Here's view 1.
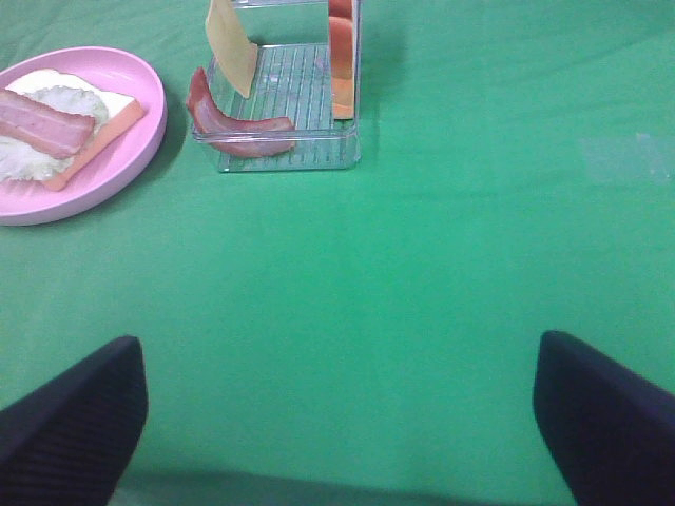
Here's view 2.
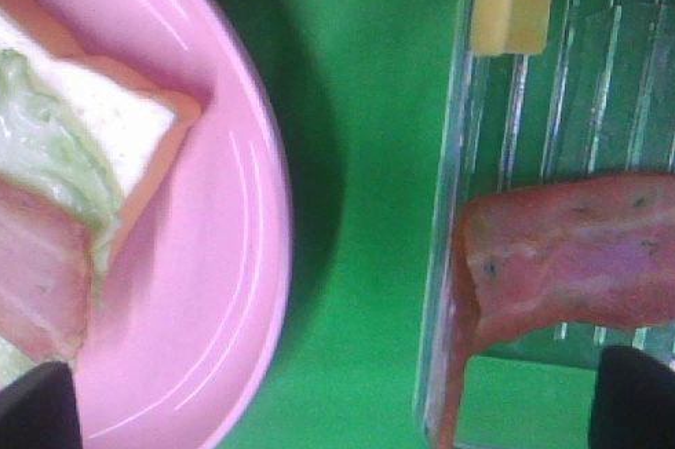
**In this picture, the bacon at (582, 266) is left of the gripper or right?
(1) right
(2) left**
1

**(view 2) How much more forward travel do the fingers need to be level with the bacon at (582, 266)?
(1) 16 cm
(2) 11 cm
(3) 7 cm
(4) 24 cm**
3

